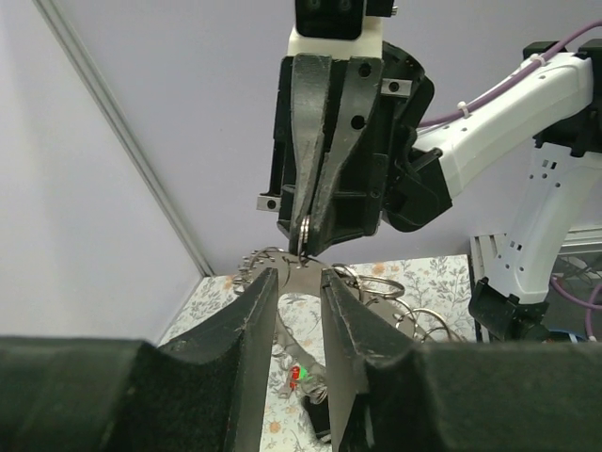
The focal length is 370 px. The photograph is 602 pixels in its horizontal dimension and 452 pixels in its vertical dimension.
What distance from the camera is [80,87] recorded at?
805 mm

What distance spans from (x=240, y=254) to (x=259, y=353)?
96.0 centimetres

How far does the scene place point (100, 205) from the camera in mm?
815

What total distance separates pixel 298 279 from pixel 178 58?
755mm

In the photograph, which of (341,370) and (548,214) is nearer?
(341,370)

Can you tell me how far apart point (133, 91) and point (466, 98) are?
70.7cm

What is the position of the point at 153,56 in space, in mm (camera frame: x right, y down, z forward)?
(-315, -369, 763)

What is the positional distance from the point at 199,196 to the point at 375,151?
79.6 centimetres

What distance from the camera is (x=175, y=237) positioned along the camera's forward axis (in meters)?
1.018

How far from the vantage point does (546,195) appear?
418 millimetres

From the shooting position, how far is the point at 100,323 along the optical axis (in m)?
0.781

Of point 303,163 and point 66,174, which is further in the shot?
point 66,174

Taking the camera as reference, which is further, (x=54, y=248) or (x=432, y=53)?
(x=54, y=248)

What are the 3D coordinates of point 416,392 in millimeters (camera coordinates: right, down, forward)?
(12, 17, 38)

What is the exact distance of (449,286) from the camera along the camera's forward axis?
71.9cm

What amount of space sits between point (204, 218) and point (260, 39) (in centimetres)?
48.7

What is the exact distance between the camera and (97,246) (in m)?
0.798

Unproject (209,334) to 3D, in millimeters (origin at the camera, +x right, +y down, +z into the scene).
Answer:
(-21, 23, 81)

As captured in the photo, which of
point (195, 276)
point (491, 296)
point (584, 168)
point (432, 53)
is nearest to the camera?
point (584, 168)

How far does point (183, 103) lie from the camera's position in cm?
81.0

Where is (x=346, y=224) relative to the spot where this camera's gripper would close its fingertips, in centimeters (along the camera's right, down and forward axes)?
(2.9, -2.2, 6.3)

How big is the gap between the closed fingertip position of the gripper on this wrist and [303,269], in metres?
0.005

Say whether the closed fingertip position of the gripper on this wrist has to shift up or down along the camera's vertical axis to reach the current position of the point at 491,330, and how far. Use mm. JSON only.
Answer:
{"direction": "down", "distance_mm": 116}

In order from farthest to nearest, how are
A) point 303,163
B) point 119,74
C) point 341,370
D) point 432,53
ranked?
point 119,74, point 432,53, point 303,163, point 341,370

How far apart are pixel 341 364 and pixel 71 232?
83.3 centimetres

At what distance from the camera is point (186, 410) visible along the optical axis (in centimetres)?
4.9

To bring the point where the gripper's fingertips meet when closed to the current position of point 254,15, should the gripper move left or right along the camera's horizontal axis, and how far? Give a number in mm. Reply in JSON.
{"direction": "left", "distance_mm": 86}
